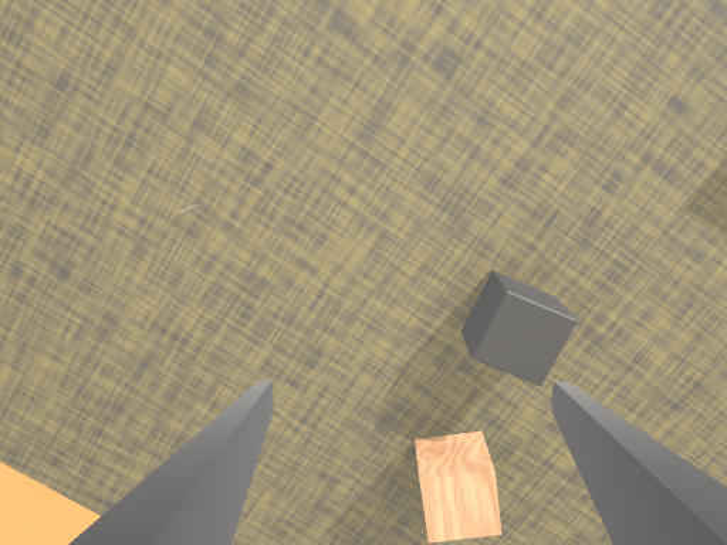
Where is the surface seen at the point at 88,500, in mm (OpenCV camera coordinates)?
(-133, 111, 288)

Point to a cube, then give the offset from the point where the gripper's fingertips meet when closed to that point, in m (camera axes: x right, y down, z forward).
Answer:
(457, 487), offset (0.027, 0.057, 0.090)

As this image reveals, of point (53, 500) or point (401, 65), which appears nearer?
point (401, 65)

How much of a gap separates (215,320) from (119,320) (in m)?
0.04

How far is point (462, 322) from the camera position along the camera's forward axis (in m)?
0.26

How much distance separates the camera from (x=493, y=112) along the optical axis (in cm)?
23.5

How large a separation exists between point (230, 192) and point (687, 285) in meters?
0.20

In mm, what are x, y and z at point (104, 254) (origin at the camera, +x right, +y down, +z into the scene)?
(-111, -8, 254)

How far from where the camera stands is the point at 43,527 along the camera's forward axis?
627 mm

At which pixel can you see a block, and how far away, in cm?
(517,328), 22.7 cm

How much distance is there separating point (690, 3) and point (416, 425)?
0.671 ft

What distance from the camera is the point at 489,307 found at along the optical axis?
235 mm

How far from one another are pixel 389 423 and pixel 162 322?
112 millimetres

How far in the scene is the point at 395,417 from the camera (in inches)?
10.72

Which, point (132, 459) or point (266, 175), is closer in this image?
point (266, 175)

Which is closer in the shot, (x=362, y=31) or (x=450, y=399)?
(x=362, y=31)

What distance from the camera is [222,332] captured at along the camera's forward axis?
26.3cm

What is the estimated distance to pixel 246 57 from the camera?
0.23 m

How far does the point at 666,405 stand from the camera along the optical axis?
26.8cm
